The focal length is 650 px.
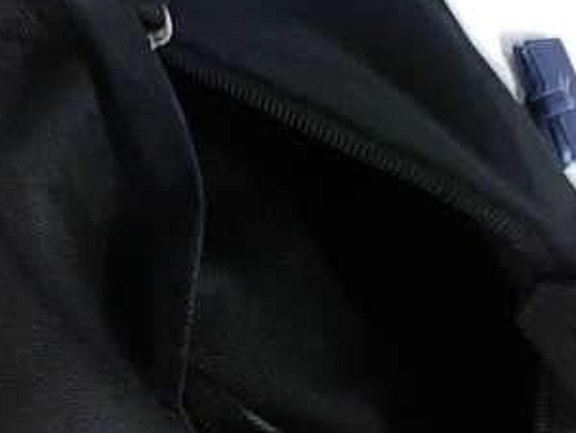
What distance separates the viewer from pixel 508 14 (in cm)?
49.2

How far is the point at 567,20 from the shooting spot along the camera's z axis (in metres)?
0.544

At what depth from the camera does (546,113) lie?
456mm

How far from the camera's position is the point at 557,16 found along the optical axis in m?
0.537

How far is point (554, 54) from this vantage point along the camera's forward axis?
0.473 metres

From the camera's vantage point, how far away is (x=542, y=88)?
0.455 meters
